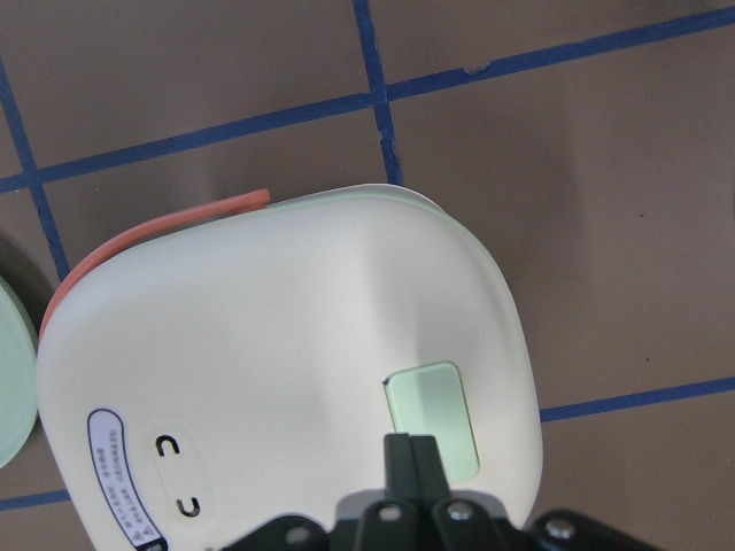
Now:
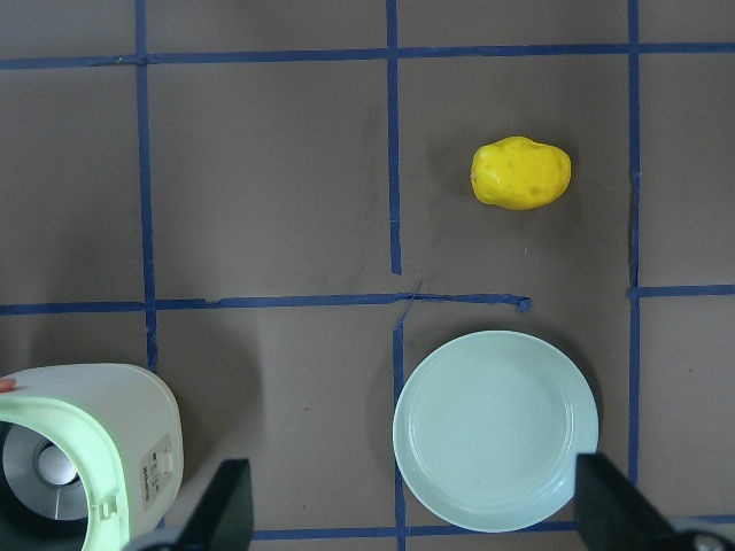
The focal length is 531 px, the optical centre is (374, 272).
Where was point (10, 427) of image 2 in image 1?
hidden
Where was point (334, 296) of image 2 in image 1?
[673, 23]
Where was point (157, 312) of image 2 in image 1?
[392, 105]
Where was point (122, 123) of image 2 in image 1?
out of view
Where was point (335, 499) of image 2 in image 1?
[694, 342]
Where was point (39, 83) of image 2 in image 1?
out of view
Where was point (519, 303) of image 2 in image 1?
out of view
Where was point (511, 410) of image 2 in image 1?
out of view
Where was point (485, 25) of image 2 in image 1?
out of view
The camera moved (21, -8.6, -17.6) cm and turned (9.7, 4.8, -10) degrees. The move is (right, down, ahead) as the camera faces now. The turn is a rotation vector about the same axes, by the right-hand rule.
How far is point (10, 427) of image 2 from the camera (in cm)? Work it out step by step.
In image 1: hidden, so can't triangulate
Depth ≈ 47.1 cm
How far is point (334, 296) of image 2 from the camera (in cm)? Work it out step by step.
In image 1: (673, 23)
Lens distortion: small
Corrected for the turn = (673, 23) rotated by (-9.7, -4.8, 10) degrees = (631, 179)
Parallax in x = 631 - 334 = 297 px
Pixels from centre = 631 - 374 = 257 px
Depth = (focal length * move right - pixels from centre * move ahead) / parallax = (531 * 21 - 257 * (-17.6)) / 297 = (11151 - (-4523.2)) / 297 = 15674.2 / 297 = 52.8 cm
